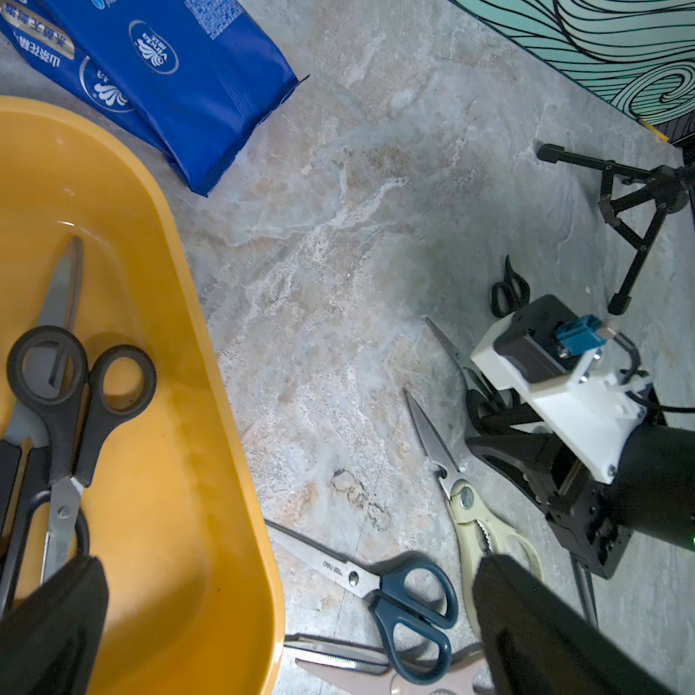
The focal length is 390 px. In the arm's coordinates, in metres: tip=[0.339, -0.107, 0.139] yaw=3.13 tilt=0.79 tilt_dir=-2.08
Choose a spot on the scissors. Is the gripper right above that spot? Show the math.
Scissors: pixel (396, 609)
Going straight down, the gripper lands at: (187, 503)
Error right in the image ≈ 0.138 m
Error up in the image ≈ -0.070 m
Image right, in the arm's axes = (cos(yaw), sin(yaw)) = (cos(3.13), sin(3.13)) = (-1.000, 0.012)
Image up, in the arm's axes = (-sin(yaw), cos(yaw)) = (-0.012, -1.000)
Move = error right * image right + error up * image up = 0.138 * (-1.000, 0.012) + (-0.070) * (-0.012, -1.000) = (-0.137, 0.072) m
Target = tip + move = (0.339, -0.107) + (-0.137, 0.072) = (0.202, -0.035) m
Length of the move = sqrt((-0.137)^2 + 0.072^2) = 0.155 m
Lined up (within 0.02 m)? 0.155 >= 0.02, so no
